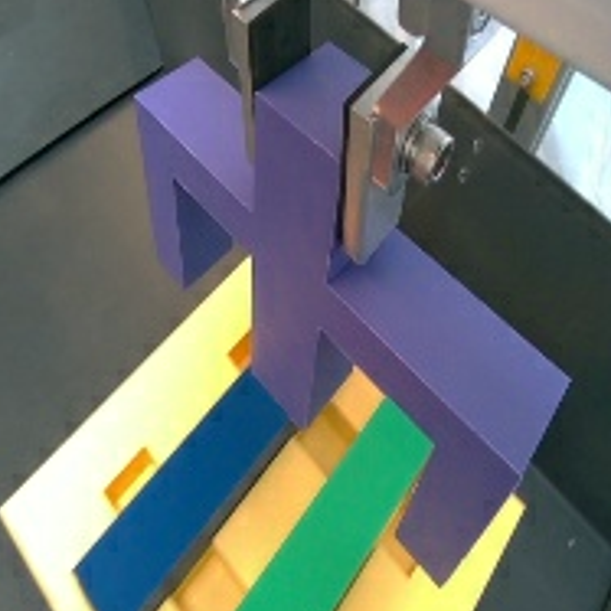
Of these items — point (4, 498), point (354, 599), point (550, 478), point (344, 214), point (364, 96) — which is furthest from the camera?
point (550, 478)

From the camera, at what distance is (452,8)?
0.324 feet

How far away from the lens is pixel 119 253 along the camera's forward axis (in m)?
0.441

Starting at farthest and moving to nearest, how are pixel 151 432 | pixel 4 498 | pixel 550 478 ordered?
pixel 550 478 → pixel 4 498 → pixel 151 432

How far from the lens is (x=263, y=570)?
29.7 centimetres

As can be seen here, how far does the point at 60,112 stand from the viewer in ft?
1.570

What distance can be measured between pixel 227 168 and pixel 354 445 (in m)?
0.177

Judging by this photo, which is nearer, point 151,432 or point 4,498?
point 151,432

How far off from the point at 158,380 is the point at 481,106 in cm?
31.5

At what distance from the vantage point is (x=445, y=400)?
13.4 cm

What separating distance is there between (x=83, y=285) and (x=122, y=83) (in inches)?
7.14

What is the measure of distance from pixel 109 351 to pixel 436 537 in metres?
0.309

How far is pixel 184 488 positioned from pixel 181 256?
11.7 centimetres

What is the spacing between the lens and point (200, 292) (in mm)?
433

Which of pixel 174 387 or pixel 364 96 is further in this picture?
pixel 174 387

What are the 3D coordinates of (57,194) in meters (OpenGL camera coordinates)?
(-0.229, 0.077, -0.459)

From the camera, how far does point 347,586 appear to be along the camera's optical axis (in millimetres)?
275

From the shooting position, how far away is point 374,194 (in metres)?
0.125

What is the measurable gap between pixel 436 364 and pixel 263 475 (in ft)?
0.668

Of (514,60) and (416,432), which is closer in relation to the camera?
(416,432)

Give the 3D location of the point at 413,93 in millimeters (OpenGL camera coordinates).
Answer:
(23, 34, -109)

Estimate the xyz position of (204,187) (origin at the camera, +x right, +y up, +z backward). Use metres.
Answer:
(-0.035, 0.031, -0.175)

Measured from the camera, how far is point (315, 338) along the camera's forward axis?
16.7cm
